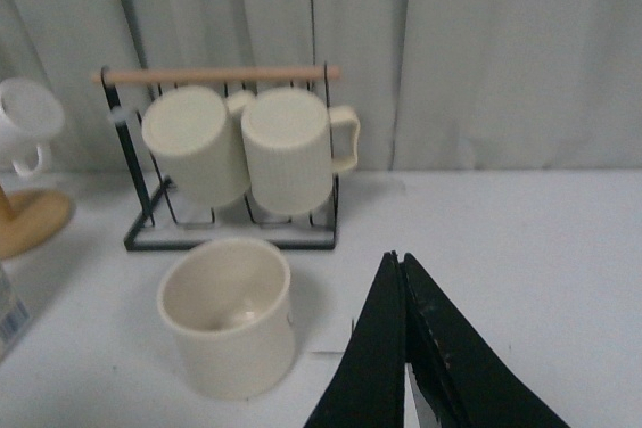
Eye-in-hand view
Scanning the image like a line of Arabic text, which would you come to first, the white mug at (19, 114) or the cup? the cup
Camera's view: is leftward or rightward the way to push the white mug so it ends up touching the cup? rightward
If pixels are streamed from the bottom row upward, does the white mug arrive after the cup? yes
